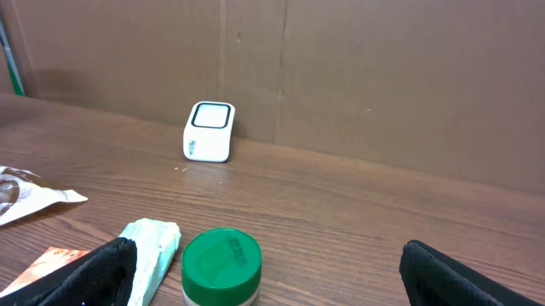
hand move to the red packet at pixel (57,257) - 22.1 cm to the left; 14.6 cm down; 13.8 cm forward
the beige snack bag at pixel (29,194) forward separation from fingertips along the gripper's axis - 23.0 cm
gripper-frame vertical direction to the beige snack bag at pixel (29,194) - down
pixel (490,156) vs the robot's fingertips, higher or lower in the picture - higher
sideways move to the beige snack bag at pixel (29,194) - 31.8 cm to the left
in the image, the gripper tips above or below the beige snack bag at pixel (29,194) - below
